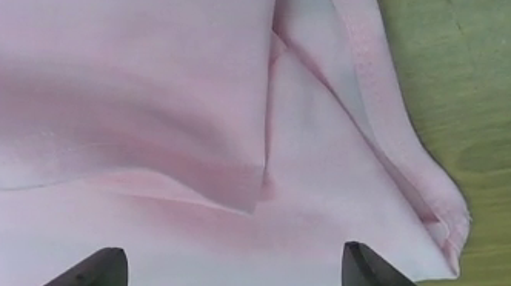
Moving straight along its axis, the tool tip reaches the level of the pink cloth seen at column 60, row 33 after 4.2 inches.
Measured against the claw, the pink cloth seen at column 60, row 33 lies left.
